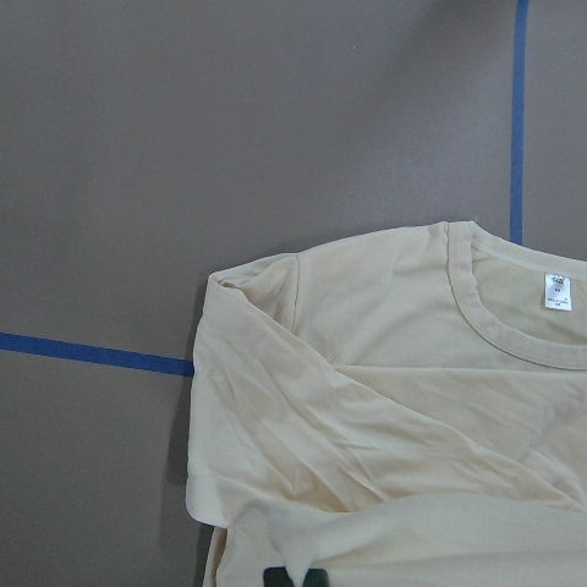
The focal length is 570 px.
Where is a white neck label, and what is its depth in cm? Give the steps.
Position in the image: (558, 286)
Opposite edges: (558, 275), (558, 308)
Span in pixels = 308 − 275 = 33 px
Physical span ≈ 2.2 cm
Distance = focal length × physical span / span in pixels = 570 × 2.2 / 33 = 38.0 cm
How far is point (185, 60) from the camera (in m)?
0.343
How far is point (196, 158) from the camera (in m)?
0.330
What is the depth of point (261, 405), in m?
0.298
